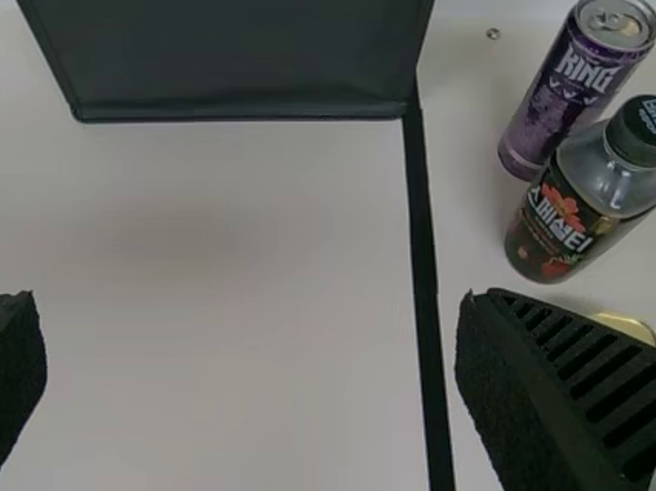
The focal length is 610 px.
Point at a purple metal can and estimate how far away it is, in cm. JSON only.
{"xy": [609, 31], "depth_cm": 38.5}
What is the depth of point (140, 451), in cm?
41.5
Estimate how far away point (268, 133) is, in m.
0.529
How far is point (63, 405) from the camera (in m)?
0.427
